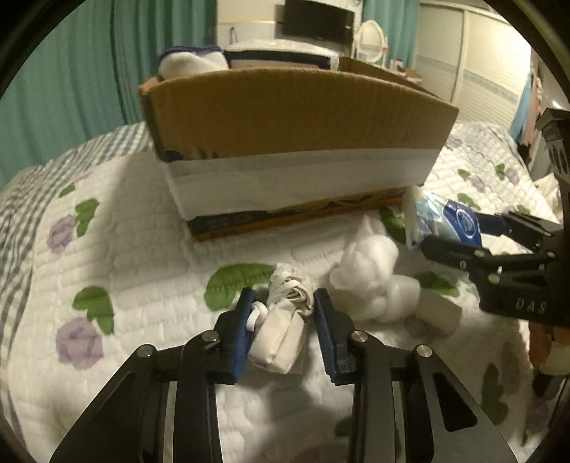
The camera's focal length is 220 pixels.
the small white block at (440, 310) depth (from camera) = 10.7 cm
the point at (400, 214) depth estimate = 17.8 cm
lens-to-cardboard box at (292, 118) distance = 8.9 cm
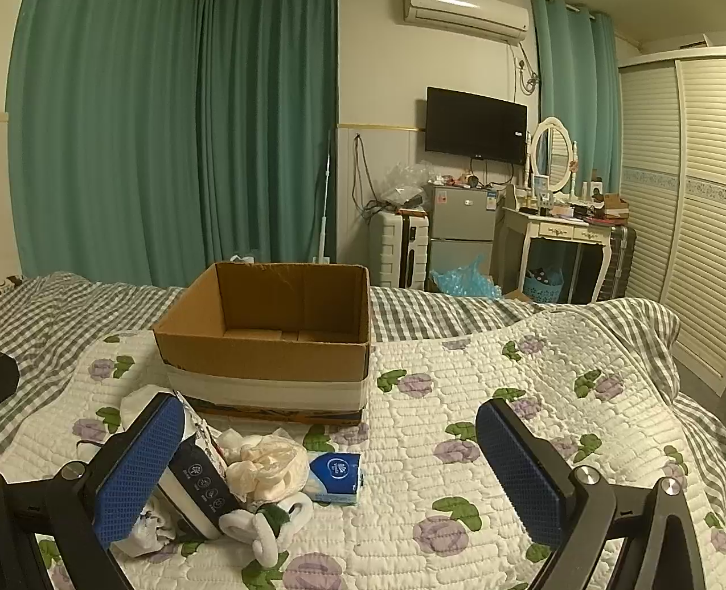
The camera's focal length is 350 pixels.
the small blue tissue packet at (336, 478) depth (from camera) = 27.2 cm
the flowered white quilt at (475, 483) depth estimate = 28.3 cm
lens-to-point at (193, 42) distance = 158.6 cm
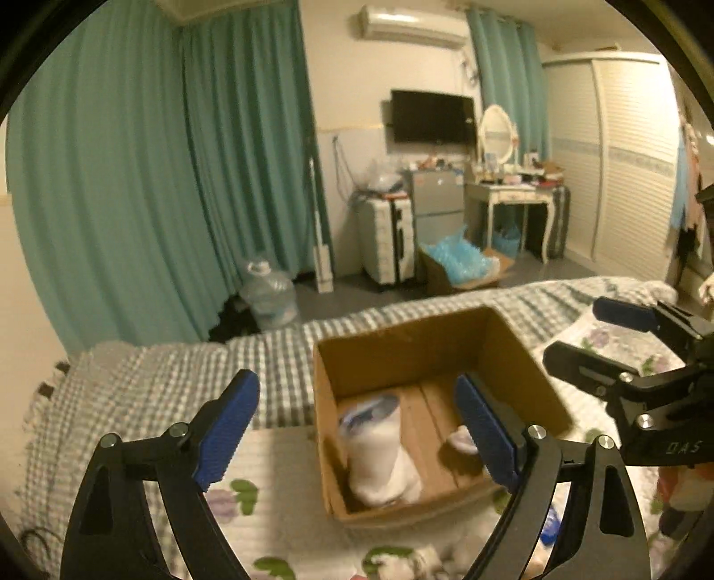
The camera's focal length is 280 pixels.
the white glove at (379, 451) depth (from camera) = 17.9 cm
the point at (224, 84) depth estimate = 134.4 cm
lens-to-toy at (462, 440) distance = 25.4 cm
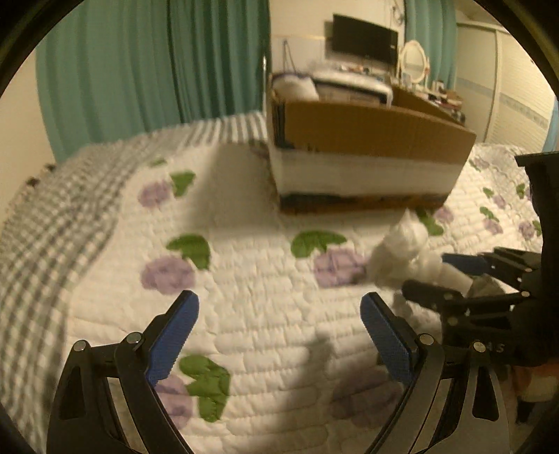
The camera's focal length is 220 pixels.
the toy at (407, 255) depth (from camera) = 12.0 cm
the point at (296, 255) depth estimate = 13.6 cm
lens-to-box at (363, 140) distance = 13.5 cm
